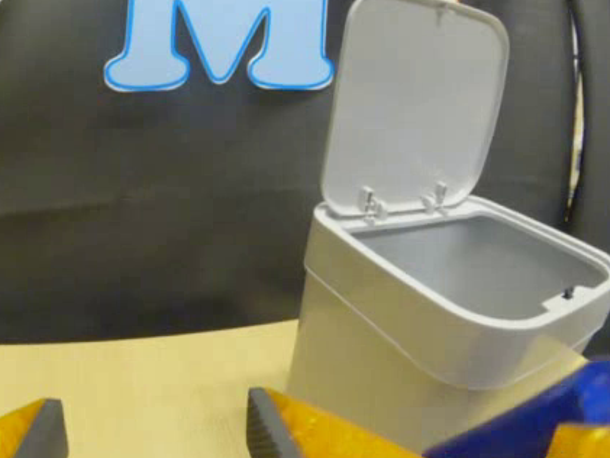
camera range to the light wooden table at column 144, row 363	490 millimeters
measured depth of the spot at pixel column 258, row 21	530 millimeters
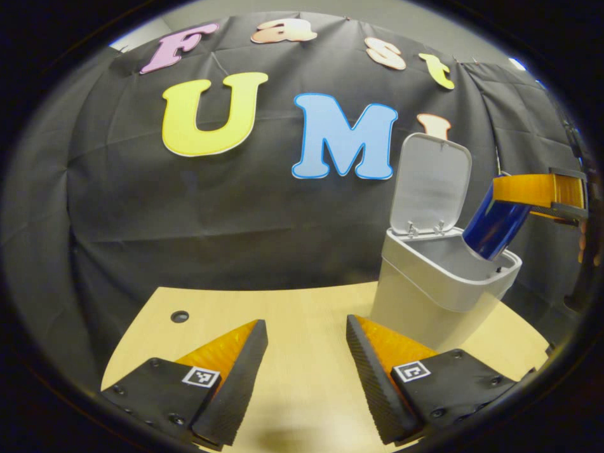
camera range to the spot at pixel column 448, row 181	322 millimeters
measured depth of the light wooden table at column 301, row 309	456 millimeters
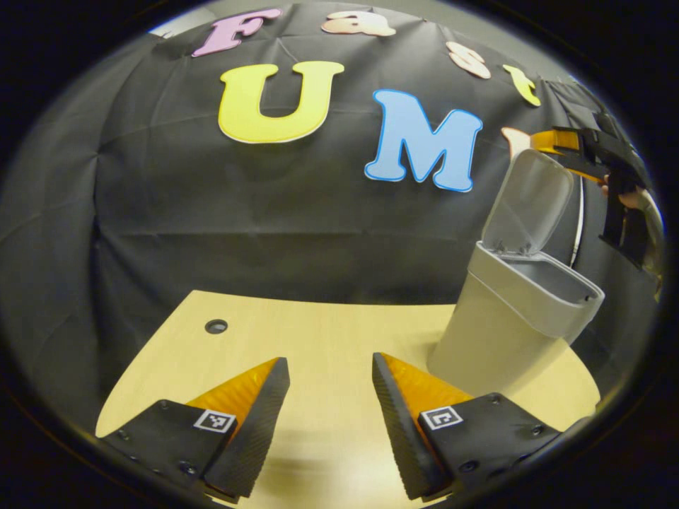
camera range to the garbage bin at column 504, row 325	211 millimeters
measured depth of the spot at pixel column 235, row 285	557 millimeters
